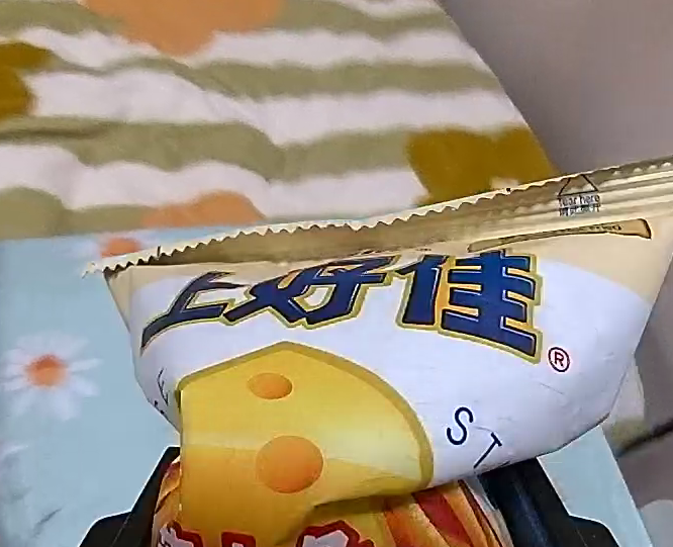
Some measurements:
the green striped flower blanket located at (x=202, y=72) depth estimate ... 75.0cm
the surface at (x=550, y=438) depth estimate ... 8.1cm
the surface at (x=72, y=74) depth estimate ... 66.7cm
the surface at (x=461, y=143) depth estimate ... 79.6cm
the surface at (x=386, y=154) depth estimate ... 75.2cm
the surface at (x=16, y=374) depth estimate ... 28.6cm
